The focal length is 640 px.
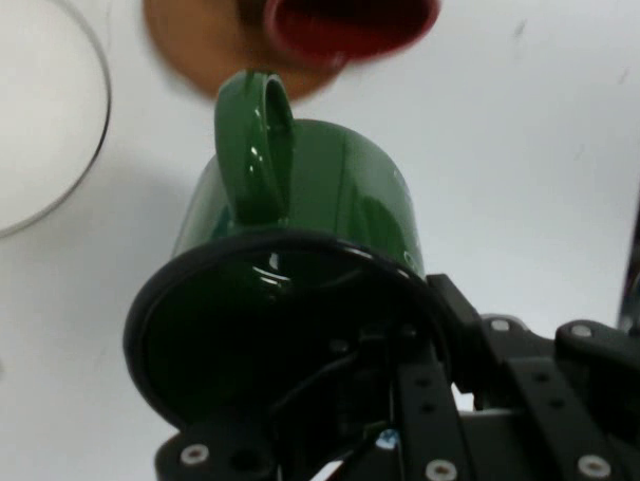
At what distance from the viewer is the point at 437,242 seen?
43.5 cm

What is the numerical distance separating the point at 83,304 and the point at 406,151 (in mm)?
238

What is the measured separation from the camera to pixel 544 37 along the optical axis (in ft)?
1.51

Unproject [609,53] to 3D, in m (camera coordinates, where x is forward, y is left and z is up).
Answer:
(0.460, -0.207, 0.134)

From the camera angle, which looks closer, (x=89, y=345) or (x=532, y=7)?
(x=89, y=345)

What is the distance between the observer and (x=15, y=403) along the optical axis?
40.9 centimetres

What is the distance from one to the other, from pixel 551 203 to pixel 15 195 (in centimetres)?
35.8

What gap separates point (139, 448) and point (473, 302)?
0.775ft

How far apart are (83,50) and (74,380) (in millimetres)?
215

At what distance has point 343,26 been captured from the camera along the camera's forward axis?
0.41 metres

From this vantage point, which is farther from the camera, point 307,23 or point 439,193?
point 439,193

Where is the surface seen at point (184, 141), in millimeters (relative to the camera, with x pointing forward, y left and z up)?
(437, 93, 68)

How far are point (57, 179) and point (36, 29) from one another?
4.02 inches

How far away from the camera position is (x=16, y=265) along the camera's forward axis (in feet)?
1.37

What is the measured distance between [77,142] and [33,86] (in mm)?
49

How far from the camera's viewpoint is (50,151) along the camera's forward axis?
16.71 inches

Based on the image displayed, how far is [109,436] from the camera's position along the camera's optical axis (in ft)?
1.35

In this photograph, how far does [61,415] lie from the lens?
41.0cm

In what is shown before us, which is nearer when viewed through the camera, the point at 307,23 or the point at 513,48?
the point at 307,23

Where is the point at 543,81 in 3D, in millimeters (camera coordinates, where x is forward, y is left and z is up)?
(455, -158, 112)

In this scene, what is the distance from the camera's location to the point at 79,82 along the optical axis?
429 millimetres
